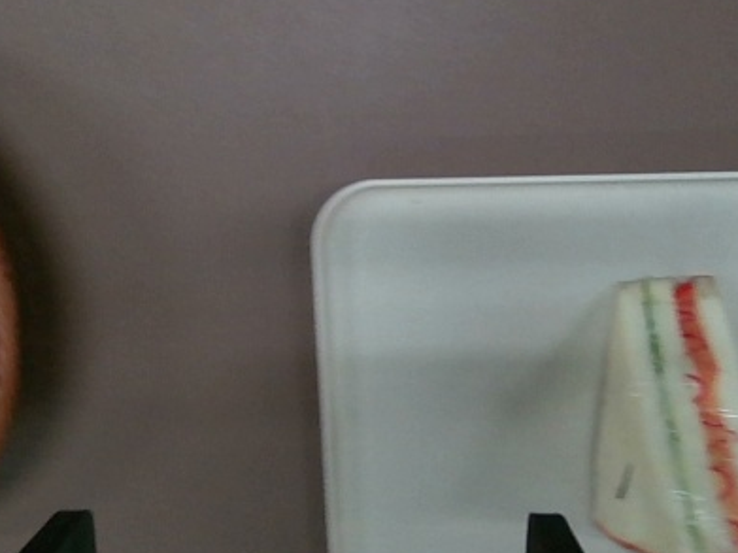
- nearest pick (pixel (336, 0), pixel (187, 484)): pixel (336, 0)
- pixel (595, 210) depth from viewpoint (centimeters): 36.9
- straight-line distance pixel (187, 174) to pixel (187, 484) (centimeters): 18.1
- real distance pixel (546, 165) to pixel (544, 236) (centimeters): 3.6
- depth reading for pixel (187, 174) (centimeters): 38.3
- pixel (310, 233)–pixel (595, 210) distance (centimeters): 14.6
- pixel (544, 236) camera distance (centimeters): 37.4
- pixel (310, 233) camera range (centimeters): 38.6
